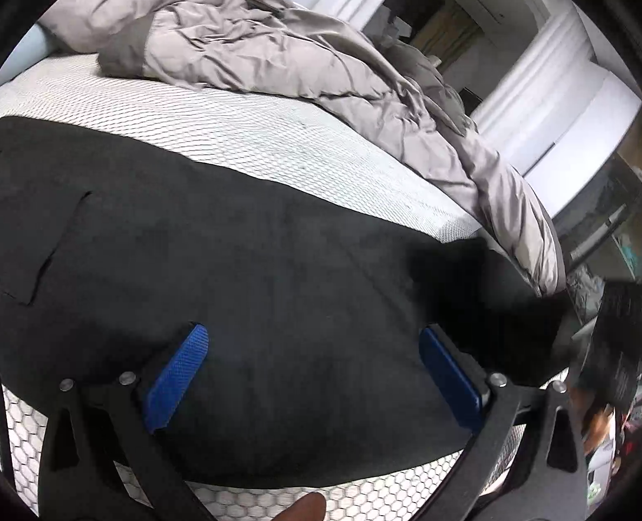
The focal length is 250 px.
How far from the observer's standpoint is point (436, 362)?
0.09m

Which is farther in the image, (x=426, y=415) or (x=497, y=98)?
(x=497, y=98)

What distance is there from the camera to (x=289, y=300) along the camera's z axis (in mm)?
192

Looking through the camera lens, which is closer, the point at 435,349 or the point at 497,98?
the point at 435,349

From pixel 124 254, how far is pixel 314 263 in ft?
0.52

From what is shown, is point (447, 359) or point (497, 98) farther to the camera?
point (497, 98)

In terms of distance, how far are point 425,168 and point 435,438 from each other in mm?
633

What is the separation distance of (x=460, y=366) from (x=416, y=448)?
0.13m

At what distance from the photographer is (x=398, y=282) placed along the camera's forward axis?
0.27 metres

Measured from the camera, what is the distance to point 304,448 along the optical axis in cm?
12.2

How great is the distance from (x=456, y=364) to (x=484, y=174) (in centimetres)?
78.6

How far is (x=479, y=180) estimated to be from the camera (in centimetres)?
64.7

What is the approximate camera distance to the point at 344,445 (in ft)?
0.43

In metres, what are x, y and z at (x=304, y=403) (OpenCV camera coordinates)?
(-0.010, 0.093, 0.143)

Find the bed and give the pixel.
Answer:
[246, 129]

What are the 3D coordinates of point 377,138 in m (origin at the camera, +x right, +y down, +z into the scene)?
(0.146, -0.309, 0.576)

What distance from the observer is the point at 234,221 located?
20.7 centimetres

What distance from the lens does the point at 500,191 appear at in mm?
625
